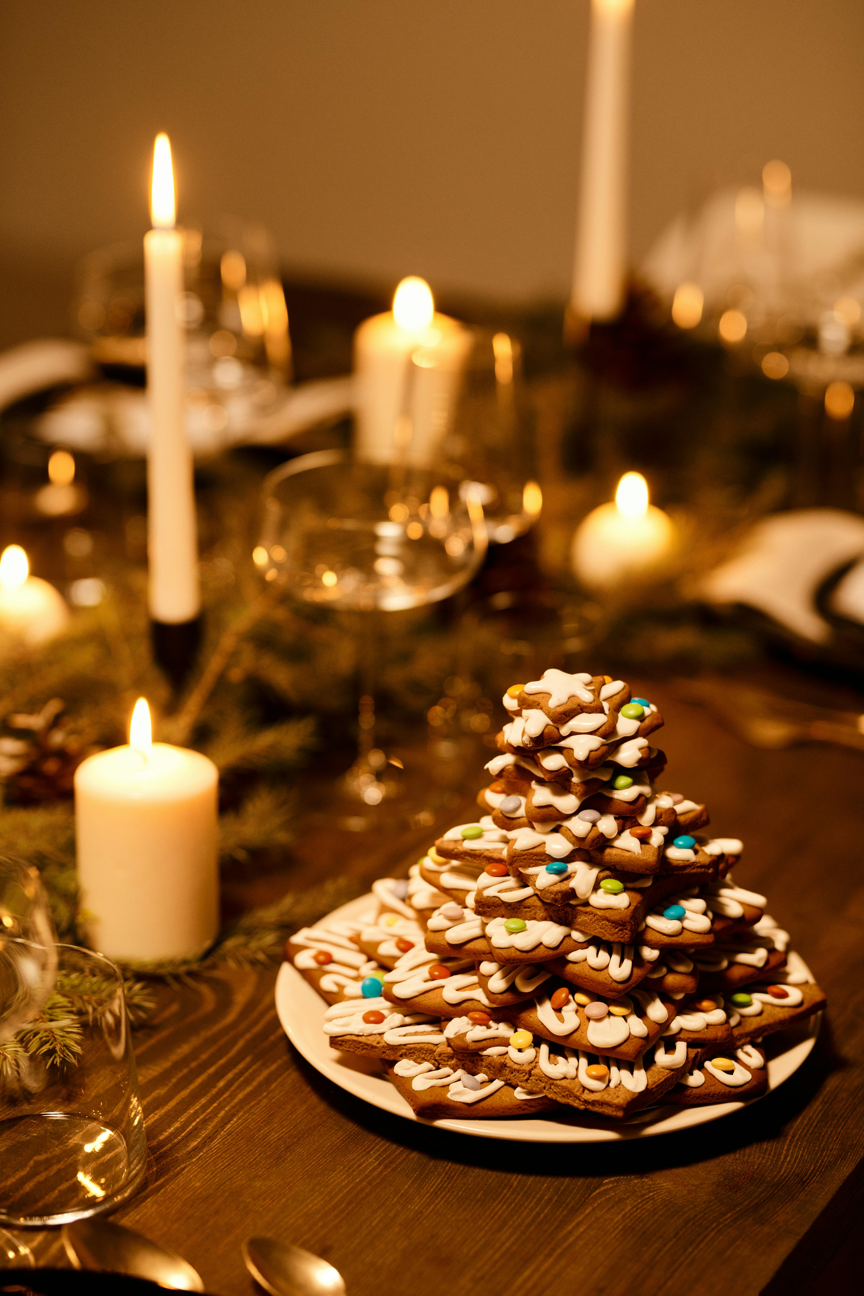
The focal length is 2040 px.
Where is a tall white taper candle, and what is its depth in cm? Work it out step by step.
Location: (167, 415)
Edge pixels: (159, 135), (175, 621)
Span in the image = √((175 − 159)² + (621 − 135)²) = 486 px
Actual span ≈ 25.4 cm
Distance from the camera = focal length × actual span ÷ span in the image = 2040 × 25.4 ÷ 486 = 106.6 cm
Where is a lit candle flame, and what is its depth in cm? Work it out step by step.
Location: (162, 185)
Edge pixels: (162, 132), (162, 228)
Span in the image = 228 − 132 = 96 px
Actual span ≈ 5.0 cm
Distance from the camera = focal length × actual span ÷ span in the image = 2040 × 5.0 ÷ 96 = 106.2 cm
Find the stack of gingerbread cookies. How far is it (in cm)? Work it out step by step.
Location: (564, 934)
Edge pixels: (327, 1016), (731, 876)
Span in the image = √((731 − 327)² + (1016 − 876)²) = 428 px
Actual span ≈ 17.7 cm
Distance from the camera = focal length × actual span ÷ span in the image = 2040 × 17.7 ÷ 428 = 84.4 cm
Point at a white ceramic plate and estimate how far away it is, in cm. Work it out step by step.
Location: (517, 1129)
Edge pixels: (288, 1036), (781, 1082)
Span in the image = √((781 − 288)² + (1082 − 1036)²) = 495 px
Actual span ≈ 21.0 cm
Distance from the camera = focal length × actual span ÷ span in the image = 2040 × 21.0 ÷ 495 = 86.5 cm
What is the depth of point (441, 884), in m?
0.876
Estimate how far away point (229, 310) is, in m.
1.456
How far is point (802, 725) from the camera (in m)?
1.201
